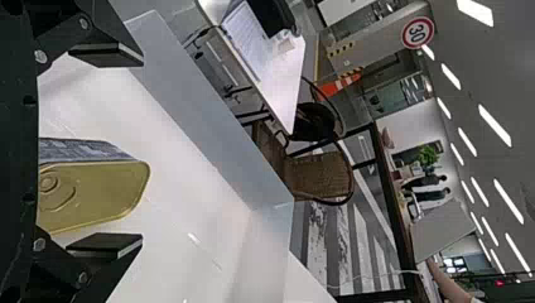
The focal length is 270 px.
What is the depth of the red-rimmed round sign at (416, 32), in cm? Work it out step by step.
Physical size ≈ 44.0 cm
Opposite edges: (401, 32), (433, 32)
Size in the image = 433 - 401 = 32 px
Depth = focal length * physical size / size in the image = 270 * 44.0 / 32 = 371.2 cm
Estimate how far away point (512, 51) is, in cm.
348.9
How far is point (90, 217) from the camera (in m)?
0.230
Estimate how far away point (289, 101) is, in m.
1.229
